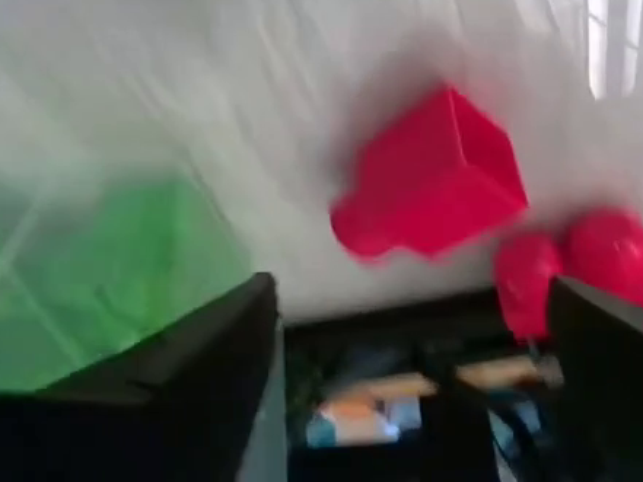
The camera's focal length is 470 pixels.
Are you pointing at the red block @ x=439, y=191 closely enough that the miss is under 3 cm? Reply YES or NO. YES
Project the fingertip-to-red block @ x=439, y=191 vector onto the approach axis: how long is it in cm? 2.7 cm
